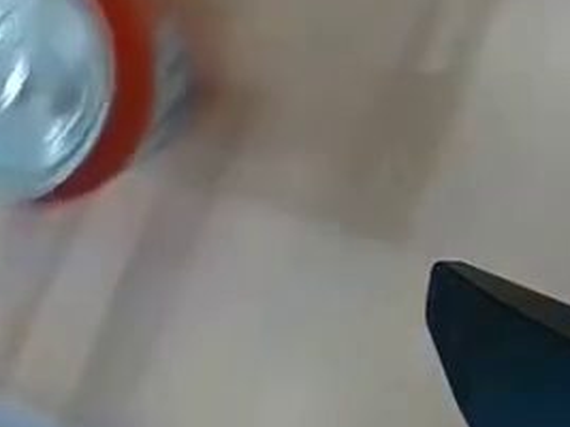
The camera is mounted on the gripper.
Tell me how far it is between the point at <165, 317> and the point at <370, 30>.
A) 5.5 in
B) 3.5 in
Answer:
A) 5.5 in
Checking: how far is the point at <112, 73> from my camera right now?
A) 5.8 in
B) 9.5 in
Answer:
A) 5.8 in
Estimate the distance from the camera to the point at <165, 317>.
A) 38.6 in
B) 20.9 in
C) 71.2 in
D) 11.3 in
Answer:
D) 11.3 in
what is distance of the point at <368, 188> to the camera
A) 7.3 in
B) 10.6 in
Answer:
B) 10.6 in
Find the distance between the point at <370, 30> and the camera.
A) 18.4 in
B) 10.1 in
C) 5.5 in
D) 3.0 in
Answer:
B) 10.1 in
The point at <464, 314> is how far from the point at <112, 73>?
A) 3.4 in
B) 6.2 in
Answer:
A) 3.4 in
